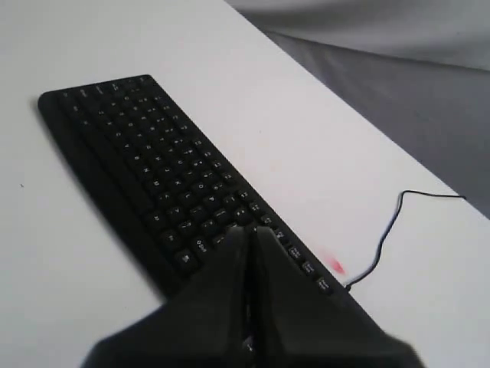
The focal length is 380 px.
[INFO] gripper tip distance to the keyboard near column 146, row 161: 29.4cm
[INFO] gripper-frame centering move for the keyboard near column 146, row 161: left: 10.0cm, down: 5.6cm
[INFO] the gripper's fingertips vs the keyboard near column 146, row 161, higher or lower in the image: lower
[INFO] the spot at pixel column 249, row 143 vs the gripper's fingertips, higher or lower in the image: higher
